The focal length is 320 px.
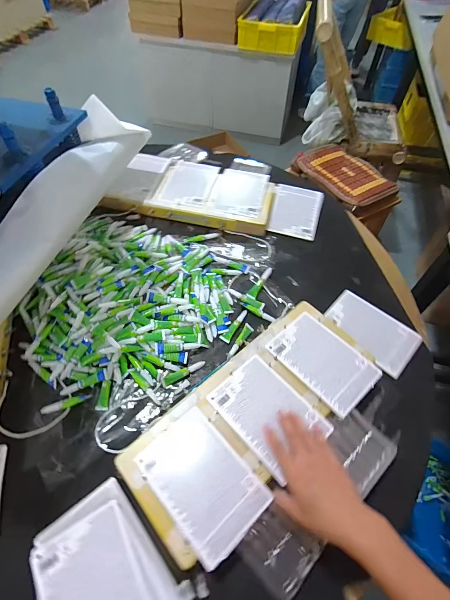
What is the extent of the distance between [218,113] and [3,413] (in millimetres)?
2474

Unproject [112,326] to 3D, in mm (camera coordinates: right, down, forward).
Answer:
(-207, 48, 597)

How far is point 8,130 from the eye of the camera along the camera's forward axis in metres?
0.53

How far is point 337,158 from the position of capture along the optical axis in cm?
125.1

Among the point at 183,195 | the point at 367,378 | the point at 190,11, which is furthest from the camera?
the point at 190,11

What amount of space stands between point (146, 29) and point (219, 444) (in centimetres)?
251.6

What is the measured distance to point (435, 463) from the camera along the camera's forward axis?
119.0 cm

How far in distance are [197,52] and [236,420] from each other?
2.45m

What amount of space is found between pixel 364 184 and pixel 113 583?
4.047 feet

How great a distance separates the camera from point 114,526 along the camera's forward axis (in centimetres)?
43.1

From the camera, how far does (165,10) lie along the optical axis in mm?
1971

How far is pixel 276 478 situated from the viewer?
44.9cm

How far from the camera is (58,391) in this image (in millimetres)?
548

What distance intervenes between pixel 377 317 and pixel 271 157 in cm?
201.3

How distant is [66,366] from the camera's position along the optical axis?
55.9 cm

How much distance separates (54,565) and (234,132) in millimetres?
2653

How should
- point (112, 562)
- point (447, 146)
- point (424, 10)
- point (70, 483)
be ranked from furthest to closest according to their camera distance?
point (424, 10)
point (447, 146)
point (70, 483)
point (112, 562)

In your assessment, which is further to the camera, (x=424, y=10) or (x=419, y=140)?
(x=419, y=140)

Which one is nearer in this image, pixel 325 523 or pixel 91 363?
pixel 325 523

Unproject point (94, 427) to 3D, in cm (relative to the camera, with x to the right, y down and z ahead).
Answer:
(-20.9, 20.6, 52.1)

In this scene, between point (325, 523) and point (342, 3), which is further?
point (342, 3)

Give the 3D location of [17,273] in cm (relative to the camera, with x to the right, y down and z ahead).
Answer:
(-32.6, -4.2, 50.8)

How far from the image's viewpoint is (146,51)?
2206mm
